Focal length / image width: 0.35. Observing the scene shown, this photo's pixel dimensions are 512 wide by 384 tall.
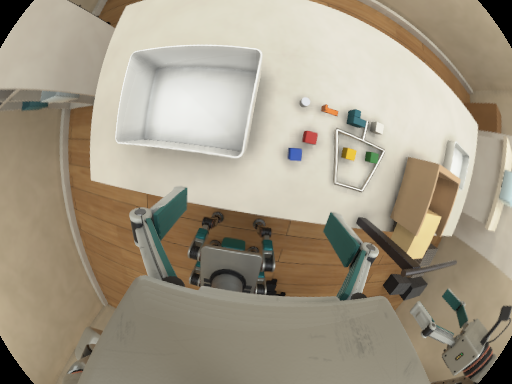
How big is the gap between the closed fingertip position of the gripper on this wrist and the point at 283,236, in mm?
1295

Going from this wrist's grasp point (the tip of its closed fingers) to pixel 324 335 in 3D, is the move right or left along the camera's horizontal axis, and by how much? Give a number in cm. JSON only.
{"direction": "right", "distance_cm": 1.6}

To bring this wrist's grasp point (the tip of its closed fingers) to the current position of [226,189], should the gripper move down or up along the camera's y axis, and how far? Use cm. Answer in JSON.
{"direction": "up", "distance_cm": 2.5}

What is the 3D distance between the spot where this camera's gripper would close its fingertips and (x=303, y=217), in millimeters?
355

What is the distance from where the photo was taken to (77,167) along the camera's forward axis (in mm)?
1193

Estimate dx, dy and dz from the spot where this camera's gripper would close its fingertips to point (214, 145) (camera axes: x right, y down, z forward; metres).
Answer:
(-0.108, -0.137, 0.258)

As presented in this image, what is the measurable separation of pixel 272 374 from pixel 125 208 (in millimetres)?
1782

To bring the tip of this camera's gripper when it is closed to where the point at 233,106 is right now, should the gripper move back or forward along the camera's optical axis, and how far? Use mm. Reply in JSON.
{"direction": "forward", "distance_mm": 230}

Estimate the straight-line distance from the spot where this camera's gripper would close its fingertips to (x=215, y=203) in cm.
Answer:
33.0

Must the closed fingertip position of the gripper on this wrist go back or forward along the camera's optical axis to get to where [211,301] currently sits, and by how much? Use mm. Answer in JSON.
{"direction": "back", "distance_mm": 128}

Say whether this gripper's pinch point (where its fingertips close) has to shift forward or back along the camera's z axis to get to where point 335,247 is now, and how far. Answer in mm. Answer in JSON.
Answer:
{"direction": "back", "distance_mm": 26}

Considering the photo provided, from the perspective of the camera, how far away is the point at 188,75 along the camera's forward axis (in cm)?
37.2

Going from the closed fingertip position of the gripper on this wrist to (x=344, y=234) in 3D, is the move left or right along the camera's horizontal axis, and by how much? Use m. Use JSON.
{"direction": "right", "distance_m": 0.073}

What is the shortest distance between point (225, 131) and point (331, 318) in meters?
0.43

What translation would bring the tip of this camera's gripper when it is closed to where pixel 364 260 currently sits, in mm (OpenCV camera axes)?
(71, 28, -72)

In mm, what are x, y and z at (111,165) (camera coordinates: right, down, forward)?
(-475, -87, 442)

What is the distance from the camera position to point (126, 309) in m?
0.03

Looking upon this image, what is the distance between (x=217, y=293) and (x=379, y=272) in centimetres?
232.5

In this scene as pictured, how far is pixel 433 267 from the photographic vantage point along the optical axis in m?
0.24

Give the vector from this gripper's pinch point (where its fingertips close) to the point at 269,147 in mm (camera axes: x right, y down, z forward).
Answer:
(31, -131, 266)
